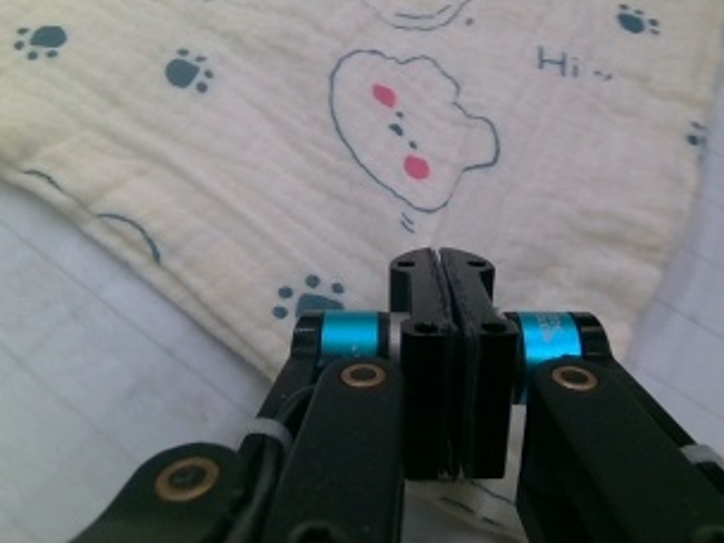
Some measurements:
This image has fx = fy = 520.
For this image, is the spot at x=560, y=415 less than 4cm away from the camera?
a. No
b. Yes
a
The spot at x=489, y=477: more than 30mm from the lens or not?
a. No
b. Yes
b
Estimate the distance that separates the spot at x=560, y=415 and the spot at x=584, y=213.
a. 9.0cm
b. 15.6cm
a
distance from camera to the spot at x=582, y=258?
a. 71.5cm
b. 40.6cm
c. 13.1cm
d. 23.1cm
c
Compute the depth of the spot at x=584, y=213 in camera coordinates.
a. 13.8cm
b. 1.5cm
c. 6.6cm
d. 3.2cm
a
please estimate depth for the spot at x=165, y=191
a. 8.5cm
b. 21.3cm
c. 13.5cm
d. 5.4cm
c
